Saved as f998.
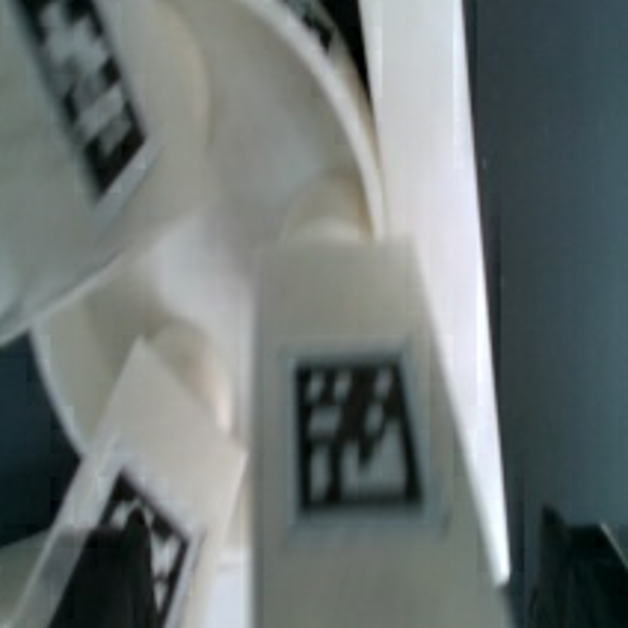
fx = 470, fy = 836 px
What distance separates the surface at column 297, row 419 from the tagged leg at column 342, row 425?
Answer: Around 0.8 centimetres.
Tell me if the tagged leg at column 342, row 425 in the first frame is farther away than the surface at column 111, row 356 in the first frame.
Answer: No
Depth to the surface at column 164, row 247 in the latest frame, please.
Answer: Roughly 14.6 centimetres.
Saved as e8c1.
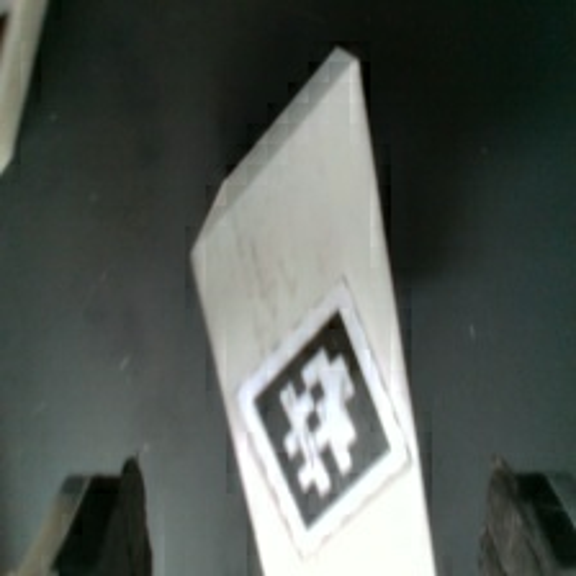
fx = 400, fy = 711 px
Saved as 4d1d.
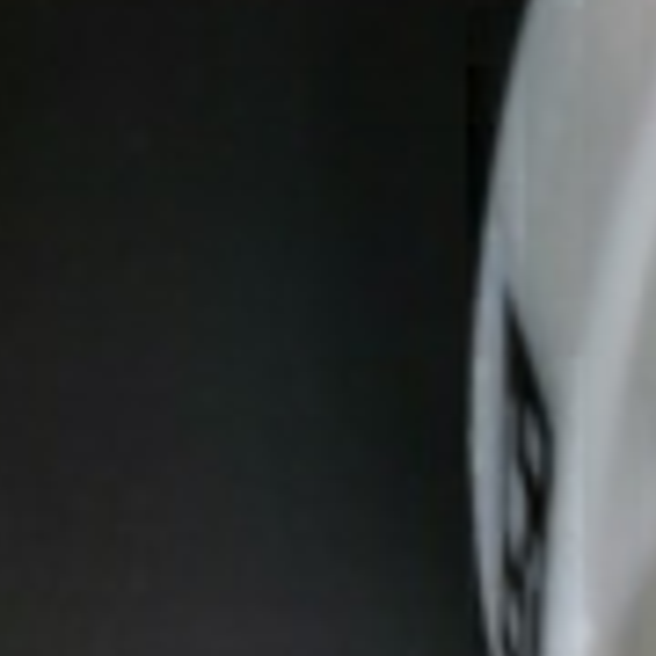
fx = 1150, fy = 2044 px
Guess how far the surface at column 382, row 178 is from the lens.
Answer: Approximately 10.4 centimetres.
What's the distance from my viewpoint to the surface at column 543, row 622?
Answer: Roughly 8.2 centimetres.
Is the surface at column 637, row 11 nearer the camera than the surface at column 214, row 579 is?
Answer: Yes
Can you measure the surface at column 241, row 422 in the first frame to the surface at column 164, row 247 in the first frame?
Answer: Looks like 4.1 centimetres.
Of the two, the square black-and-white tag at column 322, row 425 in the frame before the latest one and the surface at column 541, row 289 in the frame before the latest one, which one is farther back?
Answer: The surface at column 541, row 289 in the frame before the latest one is deeper.
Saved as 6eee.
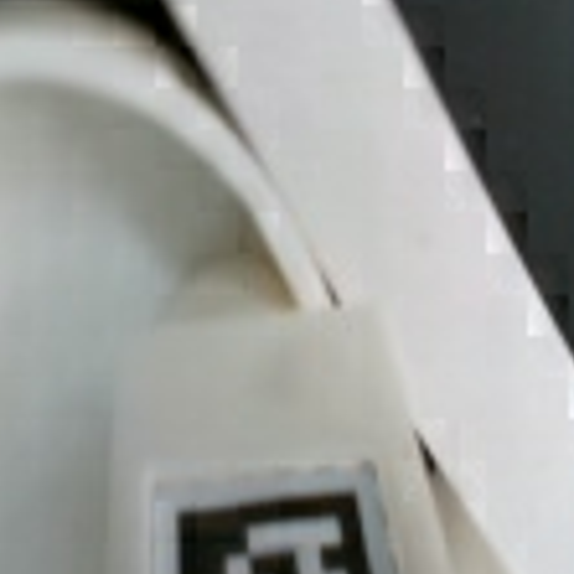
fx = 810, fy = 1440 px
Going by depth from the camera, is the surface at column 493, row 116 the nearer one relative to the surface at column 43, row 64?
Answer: No
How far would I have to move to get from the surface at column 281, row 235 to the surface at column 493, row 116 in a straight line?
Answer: roughly 5.4 centimetres
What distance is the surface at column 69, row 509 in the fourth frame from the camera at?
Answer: 13.4 centimetres.
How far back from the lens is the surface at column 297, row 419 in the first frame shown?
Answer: 8.0 centimetres, roughly.
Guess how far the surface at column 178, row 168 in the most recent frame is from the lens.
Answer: That's 12.5 centimetres.
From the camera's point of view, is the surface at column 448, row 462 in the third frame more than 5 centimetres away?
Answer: Yes
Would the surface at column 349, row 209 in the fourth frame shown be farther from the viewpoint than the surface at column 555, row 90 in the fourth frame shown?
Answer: No
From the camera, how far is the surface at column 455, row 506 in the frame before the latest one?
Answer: I'd estimate 11.0 centimetres.
